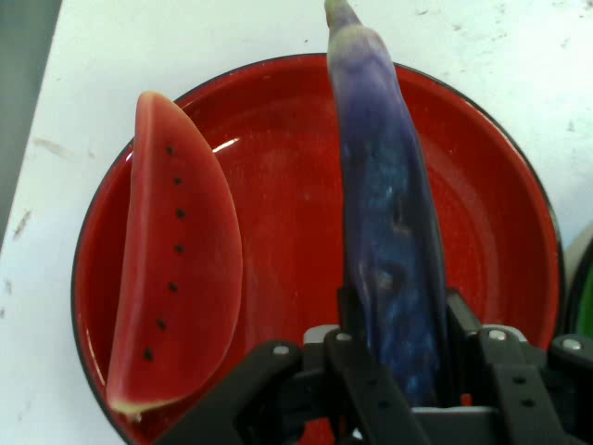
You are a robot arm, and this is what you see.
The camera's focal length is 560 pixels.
(1) what depth is the long purple toy eggplant at (389, 241) at
Measure in millimeters.
Solution: 163 millimetres
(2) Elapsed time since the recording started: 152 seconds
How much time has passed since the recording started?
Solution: 152 seconds
(3) How far are the spot at (411, 237) and the long purple toy eggplant at (389, 241) from each other (millimeters)?
Solution: 7 millimetres
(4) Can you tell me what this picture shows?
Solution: A black gripper is at a long purple eggplant over a red plate that also holds a toy-like watermelon slice, all on a scuffed white surface.
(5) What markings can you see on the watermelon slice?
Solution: It has a row of small black seed spots running down it.
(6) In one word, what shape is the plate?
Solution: Round
